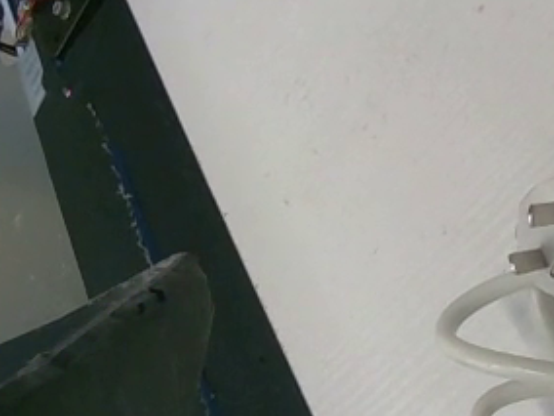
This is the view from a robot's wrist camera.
Q1. which of the surface at (133, 393) and the surface at (369, 125) does the camera see from farther away
Tell me briefly.
A1. The surface at (369, 125) is deeper.

Q2. which of the surface at (139, 120) and the surface at (541, 75) does the camera see from farther away
Tell me briefly.
A2. The surface at (139, 120) is deeper.

Q3. which of the surface at (6, 127) and the surface at (215, 24) does the camera see from farther away
Tell me briefly.
A3. The surface at (6, 127) is deeper.

Q4. Determine the distance from the surface at (133, 393) to the surface at (369, 125). Tell me briefly.
A4. Close to 9.9in.

Q5. please estimate depth for the surface at (260, 129)
Tell me briefly.
A5. 16.5in.

Q6. Any idea how far the surface at (541, 75) is from the surface at (6, 127)? Tell me briefly.
A6. Close to 17.9in.

